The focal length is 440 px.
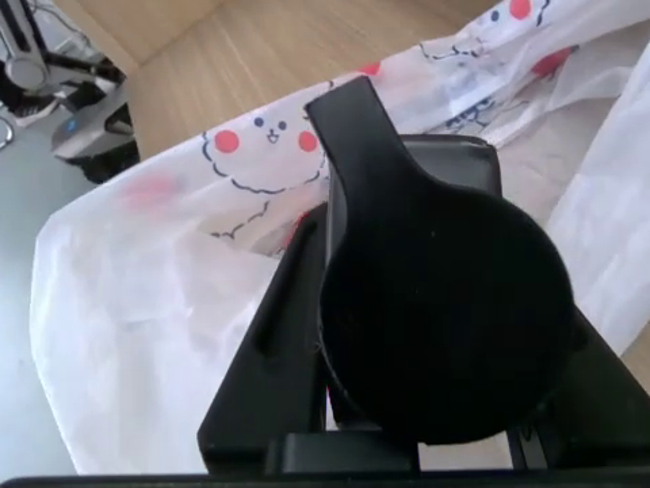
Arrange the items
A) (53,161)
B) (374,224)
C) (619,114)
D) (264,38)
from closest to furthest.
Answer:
(374,224)
(619,114)
(264,38)
(53,161)

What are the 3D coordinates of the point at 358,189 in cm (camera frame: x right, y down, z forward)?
(0.5, -0.8, 6.2)

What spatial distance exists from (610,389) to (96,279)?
0.198m

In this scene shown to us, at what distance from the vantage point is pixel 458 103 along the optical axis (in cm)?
26.7

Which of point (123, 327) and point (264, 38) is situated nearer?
point (123, 327)

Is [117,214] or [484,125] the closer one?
[117,214]

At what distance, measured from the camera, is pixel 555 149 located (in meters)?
0.231

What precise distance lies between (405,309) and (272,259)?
0.708ft

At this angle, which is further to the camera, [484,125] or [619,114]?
[484,125]

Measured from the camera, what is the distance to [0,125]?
2.613m

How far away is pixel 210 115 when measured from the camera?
1.345 feet

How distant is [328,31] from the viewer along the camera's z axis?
403 millimetres

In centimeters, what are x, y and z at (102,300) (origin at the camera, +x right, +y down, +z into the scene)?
(-9.5, 2.4, 19.8)

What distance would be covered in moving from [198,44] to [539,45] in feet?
1.246

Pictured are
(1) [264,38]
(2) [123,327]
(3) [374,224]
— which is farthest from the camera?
(1) [264,38]

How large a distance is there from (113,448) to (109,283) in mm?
78

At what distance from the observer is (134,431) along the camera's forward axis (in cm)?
16.1

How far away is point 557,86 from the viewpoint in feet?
0.817

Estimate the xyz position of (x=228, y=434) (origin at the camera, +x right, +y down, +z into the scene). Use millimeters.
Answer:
(-15, 30, 72)

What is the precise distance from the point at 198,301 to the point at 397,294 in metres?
0.191

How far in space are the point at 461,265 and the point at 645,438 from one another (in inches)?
1.66

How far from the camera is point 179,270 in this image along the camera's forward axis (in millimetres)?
238

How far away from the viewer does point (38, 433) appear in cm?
135.0
